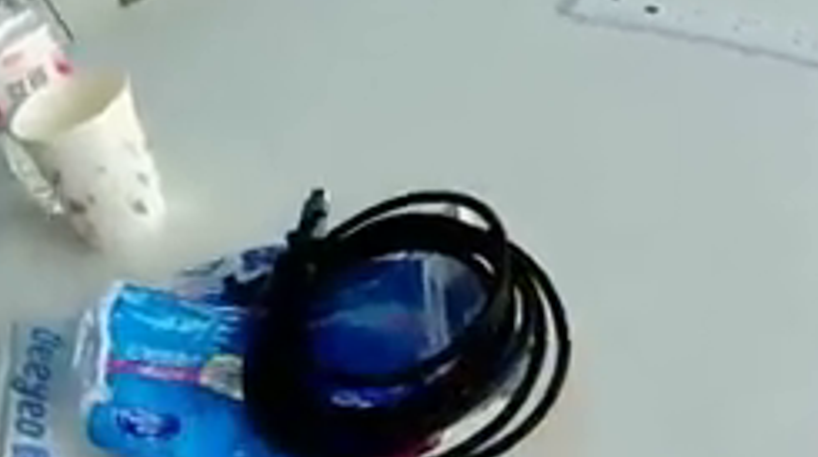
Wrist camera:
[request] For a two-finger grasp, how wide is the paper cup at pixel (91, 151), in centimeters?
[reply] 5.1 cm.
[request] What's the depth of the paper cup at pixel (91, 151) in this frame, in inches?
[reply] 12.6 in.
